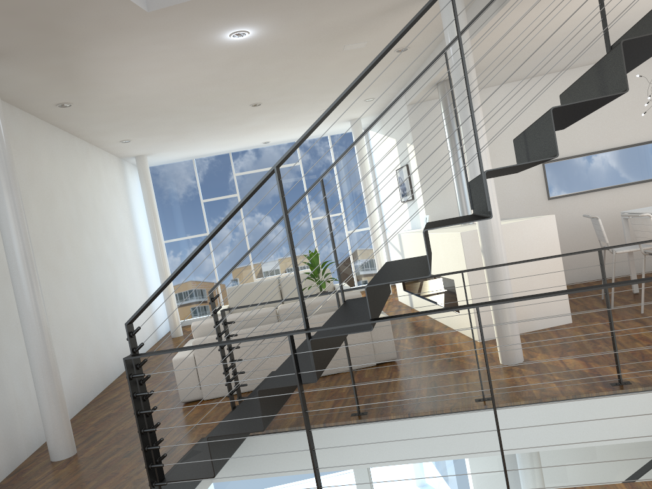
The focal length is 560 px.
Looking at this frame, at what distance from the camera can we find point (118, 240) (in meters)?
6.40

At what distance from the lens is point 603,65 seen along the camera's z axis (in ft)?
6.73

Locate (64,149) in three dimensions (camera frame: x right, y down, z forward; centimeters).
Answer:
(-242, -102, 522)

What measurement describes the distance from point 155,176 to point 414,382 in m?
6.01

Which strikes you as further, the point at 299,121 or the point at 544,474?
the point at 299,121

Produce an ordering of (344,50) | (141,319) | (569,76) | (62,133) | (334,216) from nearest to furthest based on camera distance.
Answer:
(344,50) < (62,133) < (569,76) < (141,319) < (334,216)

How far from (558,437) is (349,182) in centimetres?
612

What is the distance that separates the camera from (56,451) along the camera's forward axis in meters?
3.34

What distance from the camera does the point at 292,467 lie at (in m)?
3.19

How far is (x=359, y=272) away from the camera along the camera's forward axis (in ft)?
28.4

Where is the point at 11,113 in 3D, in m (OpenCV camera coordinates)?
(-2.35, -1.09, 4.22)

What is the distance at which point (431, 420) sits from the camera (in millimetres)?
3017

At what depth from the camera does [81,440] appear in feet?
12.0

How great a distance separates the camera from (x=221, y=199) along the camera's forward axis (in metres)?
8.43

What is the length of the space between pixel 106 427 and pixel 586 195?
16.5 ft

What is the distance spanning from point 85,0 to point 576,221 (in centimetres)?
501

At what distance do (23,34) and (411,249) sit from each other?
12.8 feet

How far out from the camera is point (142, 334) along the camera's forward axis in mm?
6662

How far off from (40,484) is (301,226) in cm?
591

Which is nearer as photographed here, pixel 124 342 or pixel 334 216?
pixel 124 342

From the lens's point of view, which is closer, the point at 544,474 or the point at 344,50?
the point at 544,474

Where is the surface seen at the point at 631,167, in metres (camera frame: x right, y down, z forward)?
(3.17, -0.95, 5.86)

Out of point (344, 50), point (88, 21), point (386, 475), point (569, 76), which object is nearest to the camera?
point (88, 21)
